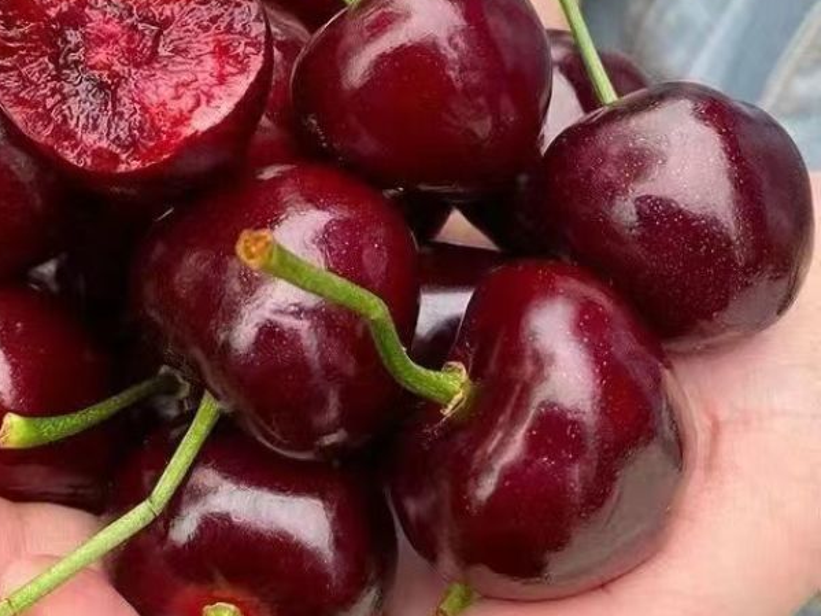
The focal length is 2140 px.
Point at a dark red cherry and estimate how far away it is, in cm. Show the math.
Location: (543, 441)
Edge pixels: (502, 597), (587, 273)
Size in the image = sqrt((587 - 502)**2 + (597 - 273)**2) = 335 px
Physical size ~ 3.3 cm
Depth = focal length * physical size / size in the image = 2140 * 3.3 / 335 = 21.1 cm
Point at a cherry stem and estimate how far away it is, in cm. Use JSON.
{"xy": [80, 554], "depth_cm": 20.6}
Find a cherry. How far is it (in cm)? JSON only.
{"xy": [673, 194], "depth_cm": 22.1}
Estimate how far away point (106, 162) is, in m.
0.224
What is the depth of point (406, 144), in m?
0.223
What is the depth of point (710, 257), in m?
0.221
